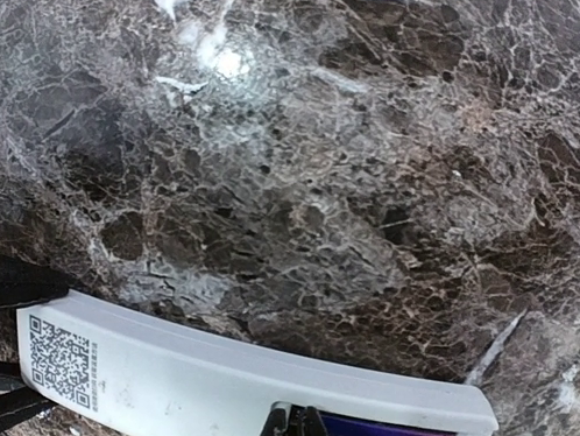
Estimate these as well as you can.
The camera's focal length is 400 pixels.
checking depth order, the spot at pixel 92,255 or the spot at pixel 485,36 nearer the camera?
A) the spot at pixel 92,255
B) the spot at pixel 485,36
Answer: B
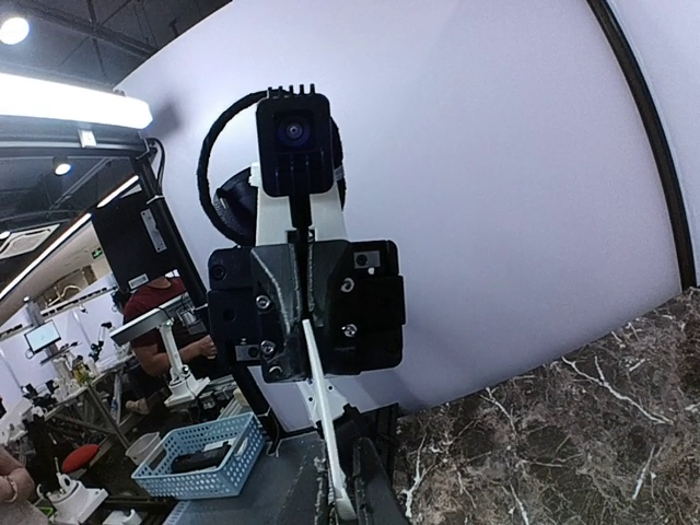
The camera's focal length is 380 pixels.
checking depth order, the spot at pixel 253,14 or the spot at pixel 205,450 nearer the camera?
A) the spot at pixel 205,450
B) the spot at pixel 253,14
Answer: B
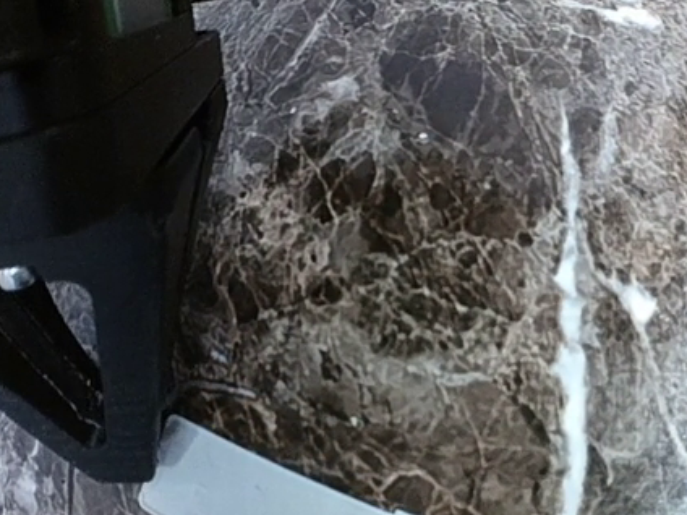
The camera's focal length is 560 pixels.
checking depth order, the spot at pixel 384,272 or the spot at pixel 251,2 nearer the camera?
A) the spot at pixel 251,2
B) the spot at pixel 384,272
Answer: B
